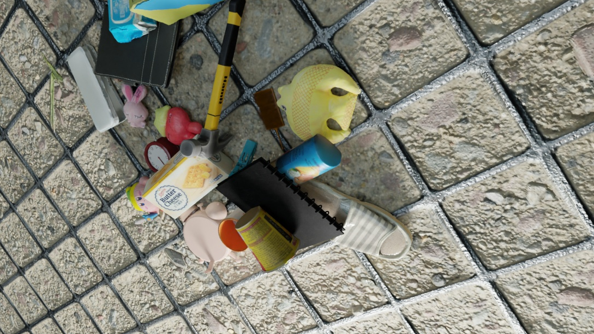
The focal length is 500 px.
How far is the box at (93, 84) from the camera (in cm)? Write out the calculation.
Edges: (78, 46), (114, 126)
True size ≈ 21.6 cm
Size in the image = sqrt((114 - 78)^2 + (126 - 46)^2) = 88 px
Distance = focal length * true size / size in the image = 500 * 21.6 / 88 = 122.7 cm
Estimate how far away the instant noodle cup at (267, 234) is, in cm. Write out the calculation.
Edges: (242, 216), (287, 261)
True size ≈ 13.2 cm
Size in the image = sqrt((287 - 242)^2 + (261 - 216)^2) = 64 px
Distance = focal length * true size / size in the image = 500 * 13.2 / 64 = 103.1 cm
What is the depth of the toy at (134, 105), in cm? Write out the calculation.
Edges: (139, 84), (142, 128)
True size ≈ 10.3 cm
Size in the image = sqrt((142 - 139)^2 + (128 - 84)^2) = 44 px
Distance = focal length * true size / size in the image = 500 * 10.3 / 44 = 117.0 cm
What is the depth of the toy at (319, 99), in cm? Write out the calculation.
Edges: (277, 91), (361, 91)
True size ≈ 16.0 cm
Size in the image = 361 - 277 = 84 px
Distance = focal length * true size / size in the image = 500 * 16.0 / 84 = 95.2 cm
